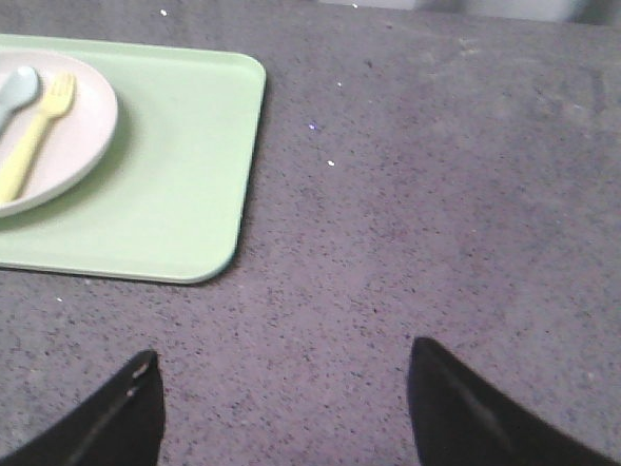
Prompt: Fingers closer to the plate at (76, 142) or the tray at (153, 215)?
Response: the tray

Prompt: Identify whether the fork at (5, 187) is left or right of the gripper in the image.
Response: From what I can see, left.

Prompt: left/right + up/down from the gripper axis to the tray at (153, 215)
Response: The in-plane displacement from the gripper axis to the tray at (153, 215) amounts to 4.1 inches to the left and 2.0 inches down.

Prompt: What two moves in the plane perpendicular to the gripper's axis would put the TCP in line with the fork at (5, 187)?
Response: Move 8.6 inches to the left and 1.3 inches down.

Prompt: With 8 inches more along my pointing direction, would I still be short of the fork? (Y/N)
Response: Y

